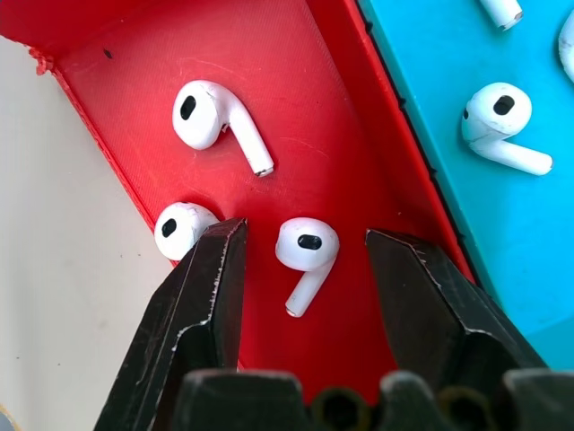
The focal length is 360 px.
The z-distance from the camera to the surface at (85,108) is 10.0 cm.
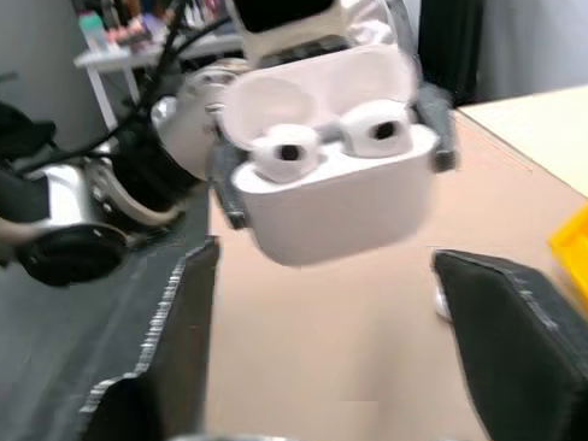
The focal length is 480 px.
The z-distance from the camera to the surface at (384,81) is 12.7 cm.
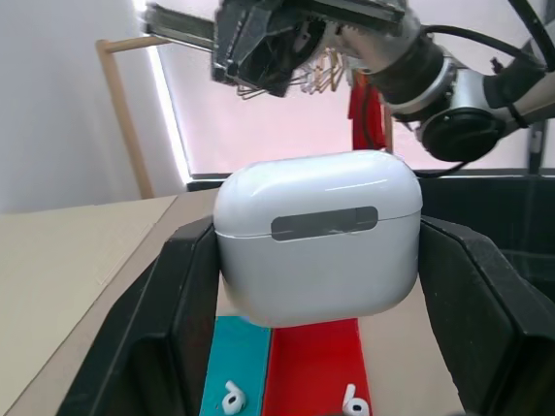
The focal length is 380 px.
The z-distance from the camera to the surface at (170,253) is 8.0 cm.
